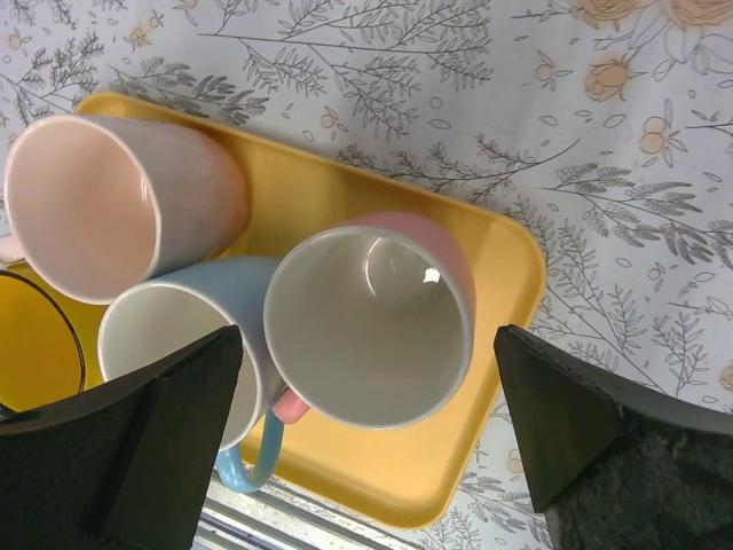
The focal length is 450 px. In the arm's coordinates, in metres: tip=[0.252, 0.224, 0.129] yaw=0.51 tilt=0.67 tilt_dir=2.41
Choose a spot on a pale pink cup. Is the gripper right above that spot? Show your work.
Pale pink cup: pixel (370, 303)
Where the gripper would land: (421, 266)
Gap right in the picture ~ -0.027 m
Gap up in the picture ~ -0.020 m
Picture right, in the arm's axes = (cos(yaw), sin(yaw)) = (cos(0.51), sin(0.51)) = (0.873, 0.488)
Picture up, in the arm's axes = (-sin(yaw), cos(yaw)) = (-0.488, 0.873)
Move = gap right * picture right + gap up * picture up = -0.027 * (0.873, 0.488) + (-0.020) * (-0.488, 0.873) = (-0.014, -0.031) m
New position = tip + move = (0.252, 0.224) + (-0.014, -0.031) = (0.238, 0.193) m
Length of the move = sqrt((-0.014)**2 + (-0.031)**2) = 0.034 m
Lined up (within 0.02 m)? 0.034 >= 0.02, so no
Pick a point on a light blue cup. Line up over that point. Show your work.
Light blue cup: pixel (164, 314)
Where the gripper would land: (421, 266)
Gap right in the picture ~ -0.120 m
Gap up in the picture ~ -0.016 m
Picture right, in the arm's axes = (cos(yaw), sin(yaw)) = (cos(0.51), sin(0.51)) = (0.873, 0.488)
Picture up, in the arm's axes = (-sin(yaw), cos(yaw)) = (-0.488, 0.873)
Move = gap right * picture right + gap up * picture up = -0.120 * (0.873, 0.488) + (-0.016) * (-0.488, 0.873) = (-0.097, -0.073) m
New position = tip + move = (0.252, 0.224) + (-0.097, -0.073) = (0.155, 0.151) m
Length of the move = sqrt((-0.097)**2 + (-0.073)**2) = 0.121 m
Lined up before moving (within 0.02 m)? 0.121 >= 0.02, so no
